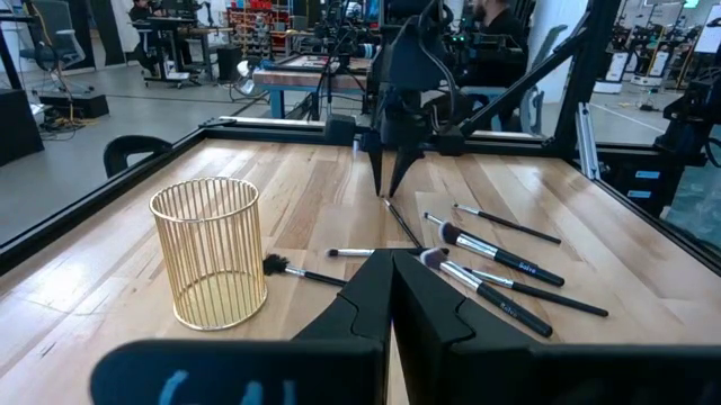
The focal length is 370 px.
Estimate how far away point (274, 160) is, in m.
0.642
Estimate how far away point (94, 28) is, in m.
4.387
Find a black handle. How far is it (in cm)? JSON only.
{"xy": [497, 298], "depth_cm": 32.9}
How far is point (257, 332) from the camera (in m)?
0.289
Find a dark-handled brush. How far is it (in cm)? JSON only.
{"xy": [454, 235], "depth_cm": 41.8}
